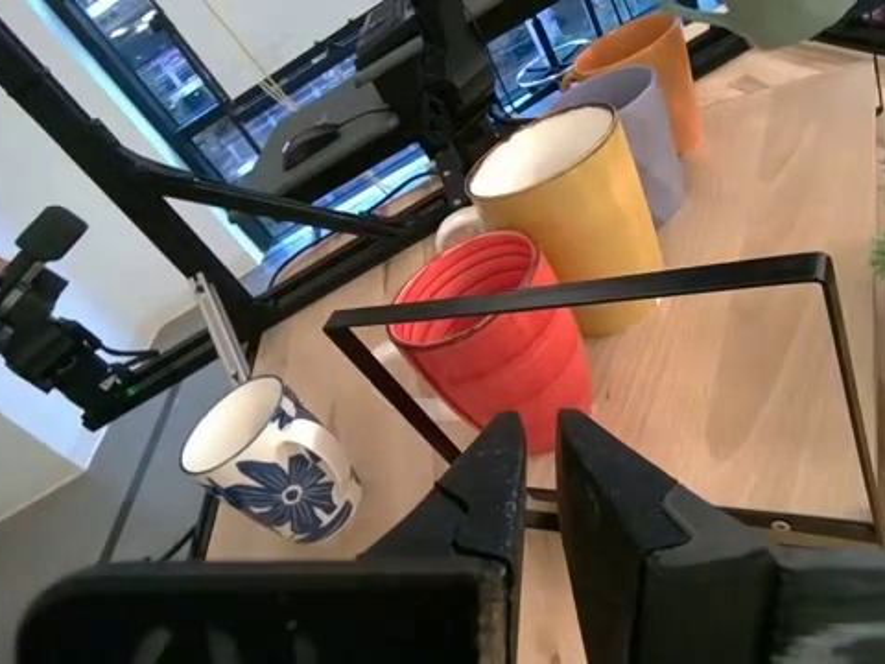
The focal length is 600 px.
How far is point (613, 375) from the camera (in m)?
0.353
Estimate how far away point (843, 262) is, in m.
0.329
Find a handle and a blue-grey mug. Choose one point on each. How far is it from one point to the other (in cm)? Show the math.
Handle: pixel (463, 220), depth ≈ 35.5 cm
Blue-grey mug: pixel (648, 135), depth ≈ 39.1 cm
Offset in the image plane ≈ 13.5 cm
Depth offset = 39.1 − 35.5 = 3.6 cm
Straight-line distance = √(offset in the image plane² + depth offset²) = √(13.5² + 3.6²) = 14.0 cm
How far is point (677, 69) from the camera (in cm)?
45.5
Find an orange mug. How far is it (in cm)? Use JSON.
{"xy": [651, 35], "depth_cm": 48.6}
